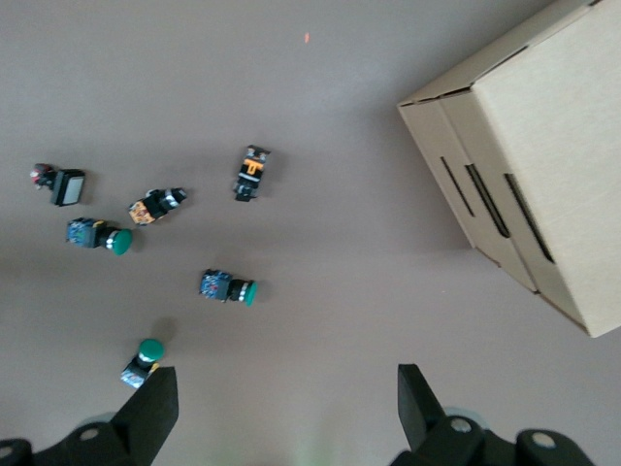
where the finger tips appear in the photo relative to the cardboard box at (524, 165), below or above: Below
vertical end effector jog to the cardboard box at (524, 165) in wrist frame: Up by 3.8 inches
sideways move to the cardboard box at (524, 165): Right by 6.7 inches
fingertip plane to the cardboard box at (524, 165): 5.0 inches
